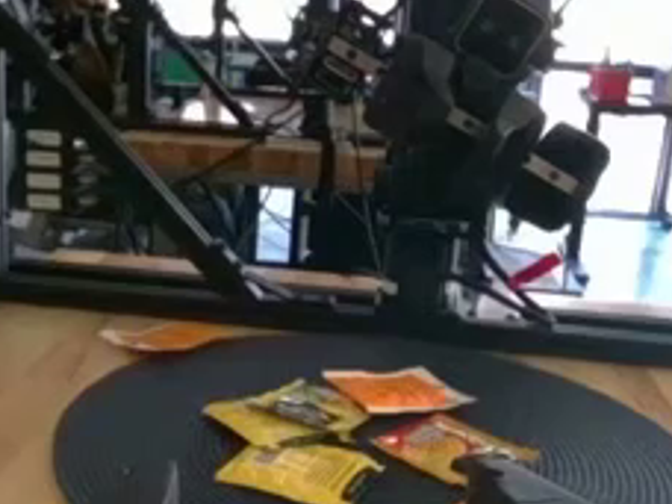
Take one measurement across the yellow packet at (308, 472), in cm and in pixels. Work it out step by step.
True size: about 7.0 cm
Edge pixels: (241, 454), (360, 486)
Size in pixels = sqrt((360 - 241)^2 + (486 - 454)^2) = 123 px
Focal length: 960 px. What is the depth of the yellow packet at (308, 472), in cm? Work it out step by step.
Depth = focal length * true size / size in pixels = 960 * 7.0 / 123 = 54.6 cm
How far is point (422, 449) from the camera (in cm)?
56.3
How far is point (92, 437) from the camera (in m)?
0.56
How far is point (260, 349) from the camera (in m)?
0.72
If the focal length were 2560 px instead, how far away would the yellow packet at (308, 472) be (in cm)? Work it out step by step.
Depth = focal length * true size / size in pixels = 2560 * 7.0 / 123 = 145.7 cm
